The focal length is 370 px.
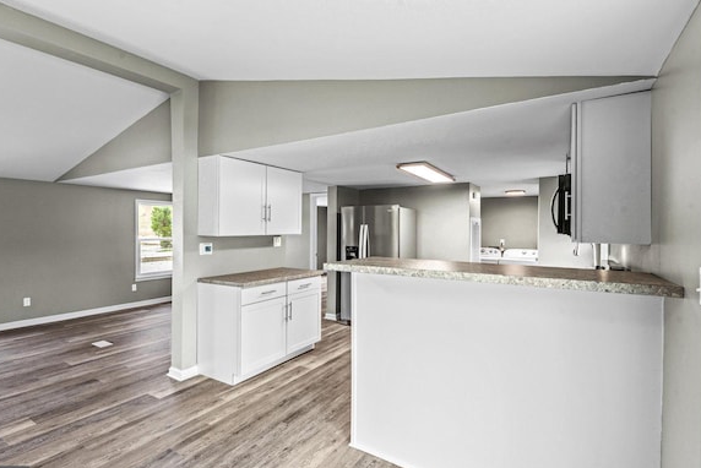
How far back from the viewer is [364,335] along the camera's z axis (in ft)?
7.65

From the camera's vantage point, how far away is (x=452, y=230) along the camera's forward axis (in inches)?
225

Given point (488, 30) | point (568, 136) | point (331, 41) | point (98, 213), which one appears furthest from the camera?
point (98, 213)

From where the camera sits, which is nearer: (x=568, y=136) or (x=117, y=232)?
(x=568, y=136)

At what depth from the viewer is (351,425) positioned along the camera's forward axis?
253 centimetres

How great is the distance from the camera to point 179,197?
11.1 ft

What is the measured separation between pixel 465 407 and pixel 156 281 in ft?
20.7

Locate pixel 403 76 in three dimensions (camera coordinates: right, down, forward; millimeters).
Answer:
(320, -962, 2290)

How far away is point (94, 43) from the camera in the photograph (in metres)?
2.50

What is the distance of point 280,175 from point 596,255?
3.06m

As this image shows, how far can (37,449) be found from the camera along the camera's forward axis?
90.0 inches

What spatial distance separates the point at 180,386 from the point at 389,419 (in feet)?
6.58

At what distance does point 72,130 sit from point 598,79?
4974 mm

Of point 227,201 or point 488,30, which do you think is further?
point 227,201

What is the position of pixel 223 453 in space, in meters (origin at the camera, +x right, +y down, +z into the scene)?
(-0.79, 1.36, 2.29)

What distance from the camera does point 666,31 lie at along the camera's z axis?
136 cm

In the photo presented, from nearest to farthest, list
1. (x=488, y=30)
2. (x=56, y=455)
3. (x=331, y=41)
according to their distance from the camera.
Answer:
(x=488, y=30), (x=331, y=41), (x=56, y=455)

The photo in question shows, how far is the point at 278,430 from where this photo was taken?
2.57 meters

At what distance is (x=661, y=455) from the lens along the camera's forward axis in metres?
1.65

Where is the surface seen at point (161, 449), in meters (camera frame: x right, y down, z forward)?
(-1.20, 1.36, 2.32)

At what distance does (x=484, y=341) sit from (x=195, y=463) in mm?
1815

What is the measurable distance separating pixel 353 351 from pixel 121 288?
551cm

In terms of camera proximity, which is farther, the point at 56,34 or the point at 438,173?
the point at 438,173
